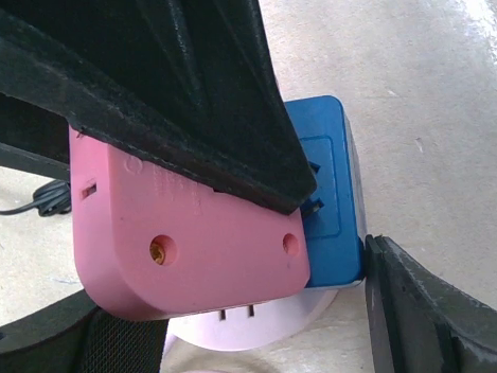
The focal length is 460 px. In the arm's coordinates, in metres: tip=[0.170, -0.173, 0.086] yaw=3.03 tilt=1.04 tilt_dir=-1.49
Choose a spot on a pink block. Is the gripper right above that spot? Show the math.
Pink block: pixel (225, 244)
Where the gripper would land: (278, 248)
Offset right in the picture ≈ 0.007 m, ignoring height (the point only appears left of the landing spot because of the viewpoint)
Offset up in the picture ≈ 0.001 m
Picture right, in the arm's axes = (cos(yaw), sin(yaw)) = (cos(3.03), sin(3.03)) = (-0.994, 0.111)
Picture up, in the arm's axes = (-sin(yaw), cos(yaw)) = (-0.111, -0.994)
Move = offset right × picture right + offset up × picture up = 0.007 × (-0.994, 0.111) + 0.001 × (-0.111, -0.994) = (-0.007, 0.000) m
Goal = tip + move = (0.170, -0.173) + (-0.007, 0.000) = (0.163, -0.173) m
Distance to move = √((-0.007)² + 0.000²) = 0.007 m
Lined up (within 0.02 m)? 0.007 < 0.02, so yes
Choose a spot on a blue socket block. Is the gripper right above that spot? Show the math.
Blue socket block: pixel (334, 225)
Where the gripper would land: (278, 248)
Offset right in the picture ≈ 0.021 m
Offset up in the picture ≈ 0.006 m
Picture right, in the arm's axes = (cos(yaw), sin(yaw)) = (cos(3.03), sin(3.03)) = (-0.994, 0.111)
Picture up, in the arm's axes = (-sin(yaw), cos(yaw)) = (-0.111, -0.994)
Move = offset right × picture right + offset up × picture up = 0.021 × (-0.994, 0.111) + 0.006 × (-0.111, -0.994) = (-0.022, -0.004) m
Goal = tip + move = (0.170, -0.173) + (-0.022, -0.004) = (0.148, -0.177) m
Distance to move = √((-0.022)² + (-0.004)²) = 0.022 m
Lined up (within 0.02 m)? 0.022 ≥ 0.02, so no
